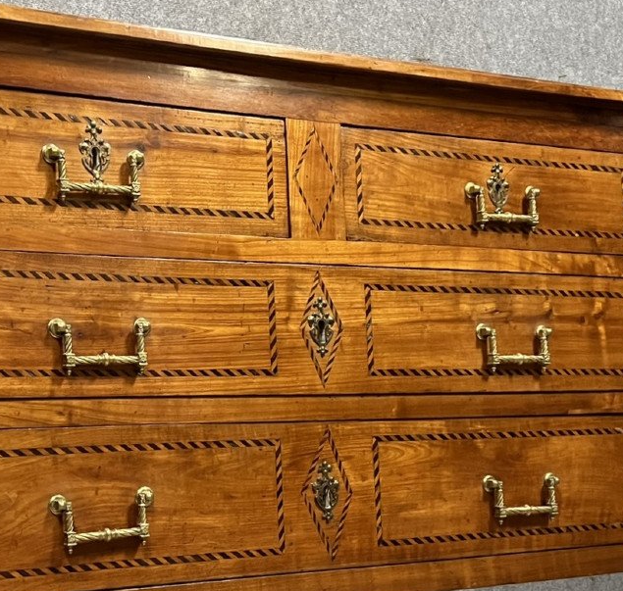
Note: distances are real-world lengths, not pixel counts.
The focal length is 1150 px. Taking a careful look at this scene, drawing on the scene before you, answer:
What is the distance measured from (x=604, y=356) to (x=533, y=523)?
26 centimetres

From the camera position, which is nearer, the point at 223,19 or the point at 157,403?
the point at 157,403

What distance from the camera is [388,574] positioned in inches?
55.8

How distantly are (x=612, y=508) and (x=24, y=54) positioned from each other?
0.99 meters

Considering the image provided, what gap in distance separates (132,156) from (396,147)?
38cm

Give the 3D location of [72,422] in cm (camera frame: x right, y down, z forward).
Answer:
(-26, 14, 123)

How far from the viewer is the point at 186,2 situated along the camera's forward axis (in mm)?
2006

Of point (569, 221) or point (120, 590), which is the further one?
point (569, 221)

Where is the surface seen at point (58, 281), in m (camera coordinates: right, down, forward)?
(-0.28, -0.02, 1.24)

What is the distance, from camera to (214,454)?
131 cm

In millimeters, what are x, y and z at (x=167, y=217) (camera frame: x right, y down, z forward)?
(-166, -90, 1321)

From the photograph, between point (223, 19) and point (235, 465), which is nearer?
point (235, 465)

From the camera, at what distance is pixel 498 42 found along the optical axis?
2.35m

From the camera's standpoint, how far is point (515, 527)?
1.53m

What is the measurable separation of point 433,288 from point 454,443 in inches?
7.9

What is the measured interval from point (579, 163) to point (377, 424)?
51cm

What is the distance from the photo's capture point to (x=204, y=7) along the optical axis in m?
2.02

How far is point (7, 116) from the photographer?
48.6 inches

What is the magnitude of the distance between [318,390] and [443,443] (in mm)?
196

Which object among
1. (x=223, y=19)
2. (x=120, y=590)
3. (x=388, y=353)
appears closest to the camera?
(x=120, y=590)

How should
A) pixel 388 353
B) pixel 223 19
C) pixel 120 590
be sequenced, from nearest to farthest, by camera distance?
pixel 120 590 → pixel 388 353 → pixel 223 19

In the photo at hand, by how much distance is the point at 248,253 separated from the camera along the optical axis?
1.37 m

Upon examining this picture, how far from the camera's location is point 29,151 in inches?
48.9
